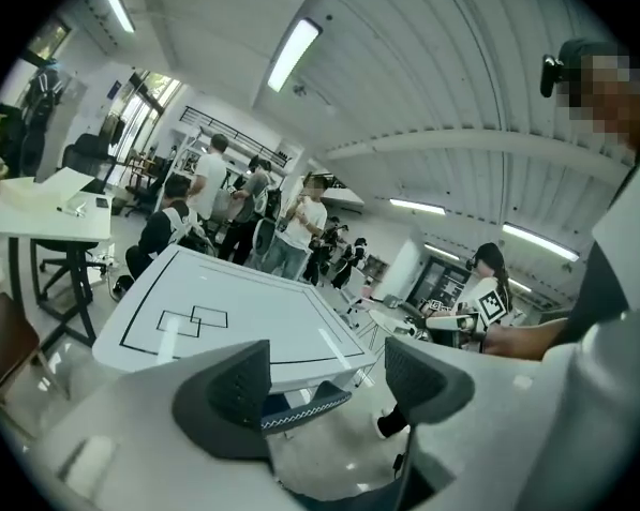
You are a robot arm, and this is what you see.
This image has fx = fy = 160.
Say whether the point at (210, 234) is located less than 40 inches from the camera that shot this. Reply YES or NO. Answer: NO
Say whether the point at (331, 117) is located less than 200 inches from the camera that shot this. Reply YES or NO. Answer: YES
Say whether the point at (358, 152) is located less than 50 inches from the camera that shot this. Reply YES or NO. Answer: NO
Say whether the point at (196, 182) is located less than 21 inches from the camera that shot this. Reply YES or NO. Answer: NO
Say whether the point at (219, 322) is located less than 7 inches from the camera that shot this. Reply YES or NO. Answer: NO
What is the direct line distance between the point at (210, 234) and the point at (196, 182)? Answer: 1.185 meters
